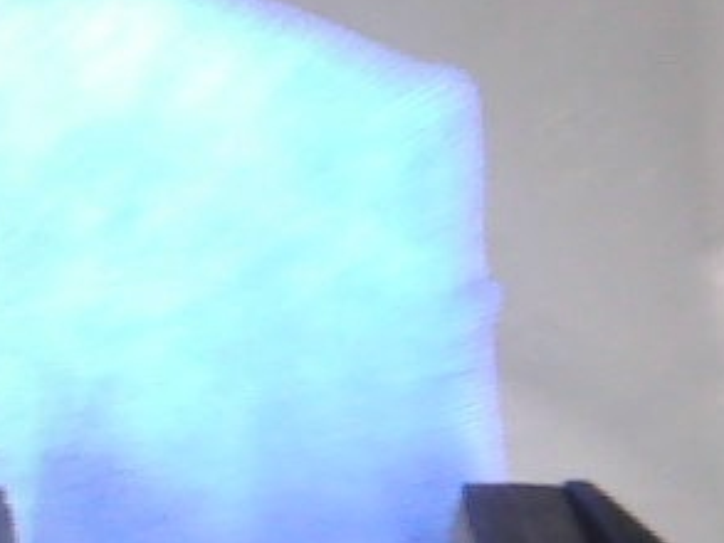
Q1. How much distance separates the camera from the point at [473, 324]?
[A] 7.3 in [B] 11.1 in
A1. [A]

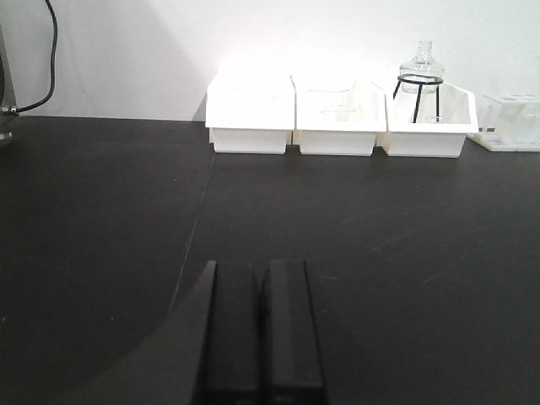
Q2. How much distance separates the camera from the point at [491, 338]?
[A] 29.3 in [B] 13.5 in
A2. [B]

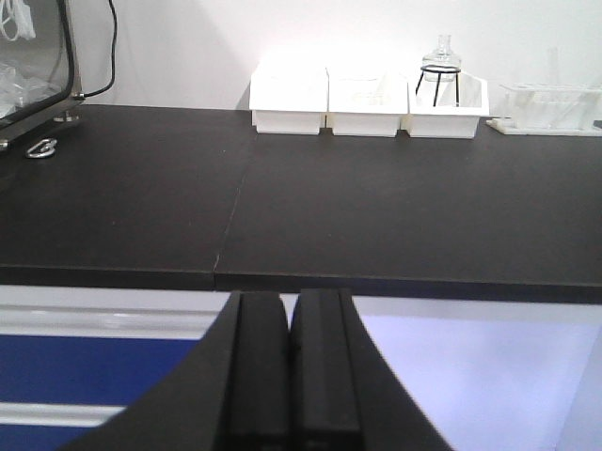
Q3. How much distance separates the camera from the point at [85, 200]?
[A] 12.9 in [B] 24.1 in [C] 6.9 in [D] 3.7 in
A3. [B]

